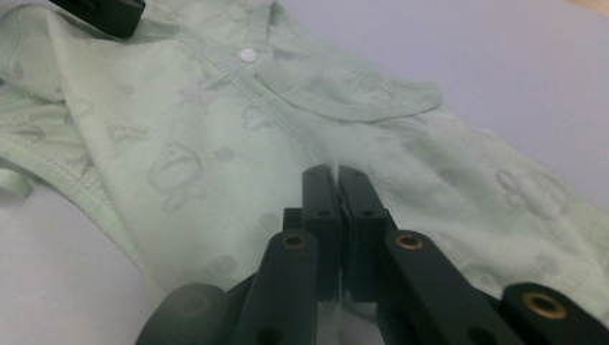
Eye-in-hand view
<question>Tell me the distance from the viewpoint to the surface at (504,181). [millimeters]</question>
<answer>Looks like 124 mm.</answer>
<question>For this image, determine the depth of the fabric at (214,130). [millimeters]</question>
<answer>Approximately 133 mm.</answer>
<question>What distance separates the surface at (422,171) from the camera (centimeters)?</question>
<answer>Somewhere near 12.6 cm.</answer>
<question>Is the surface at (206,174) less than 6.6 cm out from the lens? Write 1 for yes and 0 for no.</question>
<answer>0</answer>
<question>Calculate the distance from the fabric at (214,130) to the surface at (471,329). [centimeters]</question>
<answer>Straight line: 11.5 cm.</answer>
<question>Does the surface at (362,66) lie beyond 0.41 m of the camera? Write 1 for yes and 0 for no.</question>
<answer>0</answer>
